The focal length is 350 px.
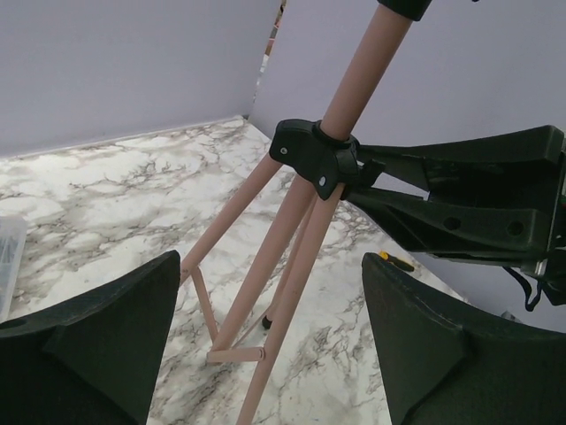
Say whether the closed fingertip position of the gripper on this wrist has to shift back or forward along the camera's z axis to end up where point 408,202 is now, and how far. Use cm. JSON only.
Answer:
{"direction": "forward", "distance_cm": 6.9}

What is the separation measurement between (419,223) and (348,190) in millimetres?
66

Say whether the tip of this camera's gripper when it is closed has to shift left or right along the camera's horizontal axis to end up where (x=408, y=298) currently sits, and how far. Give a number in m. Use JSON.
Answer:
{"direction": "right", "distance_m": 0.040}

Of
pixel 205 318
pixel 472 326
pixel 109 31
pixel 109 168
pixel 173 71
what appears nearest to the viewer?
pixel 472 326

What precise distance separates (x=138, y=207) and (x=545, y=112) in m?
0.651

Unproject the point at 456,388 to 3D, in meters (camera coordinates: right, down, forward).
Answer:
(0.034, 0.034, 0.068)

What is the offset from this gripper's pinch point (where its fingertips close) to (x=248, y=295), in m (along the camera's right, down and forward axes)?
(-0.026, 0.051, 0.158)

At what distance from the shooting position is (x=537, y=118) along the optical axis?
1.776ft

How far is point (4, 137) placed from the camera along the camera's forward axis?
20.01 inches

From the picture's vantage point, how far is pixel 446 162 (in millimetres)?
217

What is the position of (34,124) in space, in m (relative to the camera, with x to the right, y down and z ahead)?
(-0.388, -0.142, 0.527)

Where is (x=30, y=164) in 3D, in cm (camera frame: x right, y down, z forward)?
(-39.0, -8.0, 52.3)

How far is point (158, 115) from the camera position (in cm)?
69.6

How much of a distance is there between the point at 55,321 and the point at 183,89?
2.309 feet

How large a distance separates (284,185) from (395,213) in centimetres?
50.3

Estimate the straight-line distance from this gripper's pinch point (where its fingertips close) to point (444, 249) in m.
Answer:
0.139

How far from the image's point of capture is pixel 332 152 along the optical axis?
200mm

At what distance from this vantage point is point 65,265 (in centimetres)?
42.8

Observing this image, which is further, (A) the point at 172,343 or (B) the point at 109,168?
(B) the point at 109,168

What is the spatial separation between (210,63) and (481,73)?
0.508m

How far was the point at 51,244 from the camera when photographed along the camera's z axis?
441mm

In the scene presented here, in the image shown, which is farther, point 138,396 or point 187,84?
point 187,84

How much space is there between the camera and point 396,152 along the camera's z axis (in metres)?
0.230

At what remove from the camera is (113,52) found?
54.9cm

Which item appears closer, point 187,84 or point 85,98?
point 85,98

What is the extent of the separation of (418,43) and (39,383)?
704 millimetres

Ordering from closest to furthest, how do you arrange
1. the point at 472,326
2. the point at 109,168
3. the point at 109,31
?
the point at 472,326 < the point at 109,31 < the point at 109,168
